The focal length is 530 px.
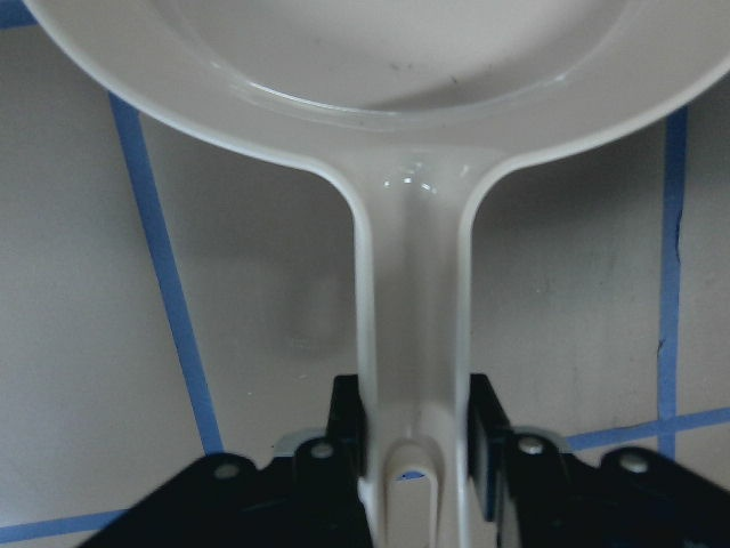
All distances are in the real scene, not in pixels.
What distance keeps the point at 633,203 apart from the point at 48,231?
0.875ft

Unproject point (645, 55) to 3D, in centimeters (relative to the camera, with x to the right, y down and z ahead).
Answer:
(8.2, -6.6, 16.2)

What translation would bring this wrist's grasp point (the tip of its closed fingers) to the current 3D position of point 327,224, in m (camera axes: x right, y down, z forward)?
(-0.033, -0.061, 0.084)

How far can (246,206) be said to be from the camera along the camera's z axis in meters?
0.238

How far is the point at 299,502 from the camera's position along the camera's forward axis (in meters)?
0.086

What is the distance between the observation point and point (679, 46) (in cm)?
15.1

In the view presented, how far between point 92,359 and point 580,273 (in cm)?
23.7

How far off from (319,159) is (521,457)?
88 millimetres

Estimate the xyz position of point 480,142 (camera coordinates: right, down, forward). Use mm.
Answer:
(30, -37, 151)

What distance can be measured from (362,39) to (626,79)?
88mm

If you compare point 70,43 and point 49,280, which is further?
point 49,280

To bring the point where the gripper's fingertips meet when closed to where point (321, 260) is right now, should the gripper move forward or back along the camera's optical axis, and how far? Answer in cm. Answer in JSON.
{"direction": "forward", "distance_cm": 8.9}

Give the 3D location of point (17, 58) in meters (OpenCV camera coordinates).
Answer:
(-0.145, -0.087, 0.215)

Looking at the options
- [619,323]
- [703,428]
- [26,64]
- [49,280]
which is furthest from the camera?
[703,428]

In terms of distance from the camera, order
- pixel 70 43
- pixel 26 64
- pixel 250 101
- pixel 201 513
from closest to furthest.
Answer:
pixel 201 513 → pixel 70 43 → pixel 250 101 → pixel 26 64

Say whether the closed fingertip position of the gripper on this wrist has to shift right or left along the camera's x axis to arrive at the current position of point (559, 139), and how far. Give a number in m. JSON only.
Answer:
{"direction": "right", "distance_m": 0.037}

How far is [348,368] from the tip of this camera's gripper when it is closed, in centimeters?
10.8

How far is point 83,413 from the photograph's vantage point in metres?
0.261

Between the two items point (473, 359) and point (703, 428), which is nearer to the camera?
point (473, 359)

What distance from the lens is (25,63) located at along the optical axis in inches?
8.48

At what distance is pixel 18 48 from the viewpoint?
0.214 meters

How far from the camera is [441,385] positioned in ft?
0.490

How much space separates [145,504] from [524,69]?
174 millimetres

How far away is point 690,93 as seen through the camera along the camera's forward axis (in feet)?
0.434

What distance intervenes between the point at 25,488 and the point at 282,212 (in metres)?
0.196

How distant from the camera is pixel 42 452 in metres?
0.266

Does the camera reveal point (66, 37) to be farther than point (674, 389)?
No
